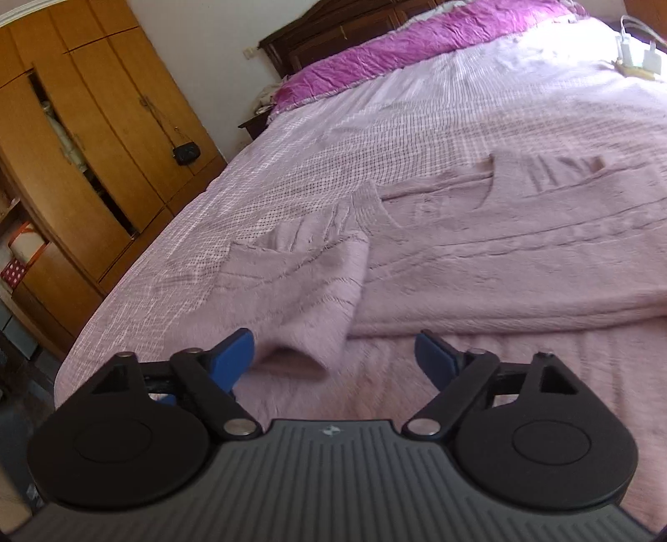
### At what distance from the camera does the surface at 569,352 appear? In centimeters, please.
13cm

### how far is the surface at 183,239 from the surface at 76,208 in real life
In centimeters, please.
156cm

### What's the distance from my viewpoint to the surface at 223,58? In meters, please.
1.98m

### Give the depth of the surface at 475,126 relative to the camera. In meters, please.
0.39m

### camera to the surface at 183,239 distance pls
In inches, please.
25in

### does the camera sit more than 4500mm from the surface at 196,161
no

